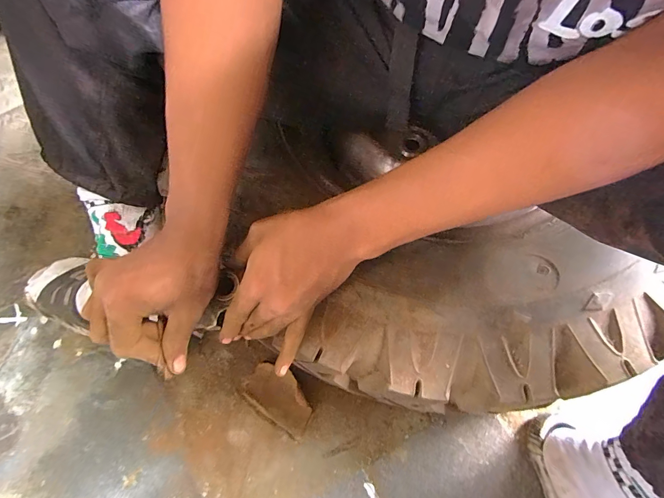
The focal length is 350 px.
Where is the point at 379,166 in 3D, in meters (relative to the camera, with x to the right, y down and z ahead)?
(0.062, -0.106, 0.459)

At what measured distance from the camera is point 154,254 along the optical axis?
0.291 meters

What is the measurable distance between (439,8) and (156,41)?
0.266 m

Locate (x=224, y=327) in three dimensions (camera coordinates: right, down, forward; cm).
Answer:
(-10.2, 7.4, 33.5)

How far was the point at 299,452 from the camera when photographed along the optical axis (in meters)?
0.486

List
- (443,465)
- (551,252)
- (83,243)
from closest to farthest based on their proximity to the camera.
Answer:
(551,252)
(443,465)
(83,243)

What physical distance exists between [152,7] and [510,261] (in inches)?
16.75

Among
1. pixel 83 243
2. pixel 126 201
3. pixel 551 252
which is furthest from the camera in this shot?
pixel 83 243

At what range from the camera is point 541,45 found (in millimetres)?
247

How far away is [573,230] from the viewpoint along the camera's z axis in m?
0.373

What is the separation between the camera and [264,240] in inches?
11.85

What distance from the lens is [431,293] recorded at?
0.349 metres

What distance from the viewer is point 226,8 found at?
0.261 metres

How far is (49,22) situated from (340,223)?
1.060 feet

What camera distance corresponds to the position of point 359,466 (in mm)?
477

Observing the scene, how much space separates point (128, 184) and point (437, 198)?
0.352m

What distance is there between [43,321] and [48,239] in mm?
145

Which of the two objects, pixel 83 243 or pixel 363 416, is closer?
pixel 363 416

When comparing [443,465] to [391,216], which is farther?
[443,465]

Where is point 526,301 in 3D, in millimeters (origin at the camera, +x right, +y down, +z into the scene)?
(186, 51, 339)

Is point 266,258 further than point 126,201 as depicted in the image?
No

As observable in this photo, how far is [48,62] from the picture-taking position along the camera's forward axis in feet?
1.108

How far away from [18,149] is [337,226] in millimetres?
728
